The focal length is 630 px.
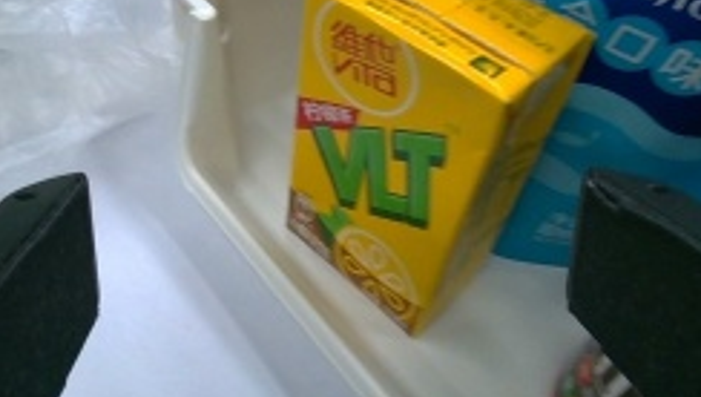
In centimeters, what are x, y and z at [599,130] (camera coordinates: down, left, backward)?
(-2.0, -7.1, -18.9)

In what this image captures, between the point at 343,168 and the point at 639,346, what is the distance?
0.393ft

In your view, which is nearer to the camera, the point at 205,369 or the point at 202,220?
the point at 205,369

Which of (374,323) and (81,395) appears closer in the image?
(81,395)

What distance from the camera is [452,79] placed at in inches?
5.77

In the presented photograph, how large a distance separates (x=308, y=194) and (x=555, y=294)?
0.325 feet

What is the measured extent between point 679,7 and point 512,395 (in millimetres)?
126

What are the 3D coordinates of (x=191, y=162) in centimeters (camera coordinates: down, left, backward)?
(-1.3, 5.8, -22.3)

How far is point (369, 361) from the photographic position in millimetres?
212

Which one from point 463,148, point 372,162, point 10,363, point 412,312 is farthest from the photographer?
point 412,312

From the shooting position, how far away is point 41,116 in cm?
22.7

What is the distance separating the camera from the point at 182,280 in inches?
8.82

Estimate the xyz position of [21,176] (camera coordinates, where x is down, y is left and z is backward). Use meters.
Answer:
(-0.008, 0.120, -0.216)

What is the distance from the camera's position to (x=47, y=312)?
2.99 inches

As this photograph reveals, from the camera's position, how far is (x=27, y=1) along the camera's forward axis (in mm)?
204

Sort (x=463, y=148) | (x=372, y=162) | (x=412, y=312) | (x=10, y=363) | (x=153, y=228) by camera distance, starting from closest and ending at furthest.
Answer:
(x=10, y=363) < (x=463, y=148) < (x=372, y=162) < (x=412, y=312) < (x=153, y=228)

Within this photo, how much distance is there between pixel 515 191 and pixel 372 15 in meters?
0.080

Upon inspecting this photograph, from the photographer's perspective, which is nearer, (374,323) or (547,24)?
(547,24)

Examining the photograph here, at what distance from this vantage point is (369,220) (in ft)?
0.656

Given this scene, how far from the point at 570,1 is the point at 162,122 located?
17.5 centimetres

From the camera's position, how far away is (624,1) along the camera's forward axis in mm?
165

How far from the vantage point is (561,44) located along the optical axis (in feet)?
0.504

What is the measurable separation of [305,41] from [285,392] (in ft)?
0.365
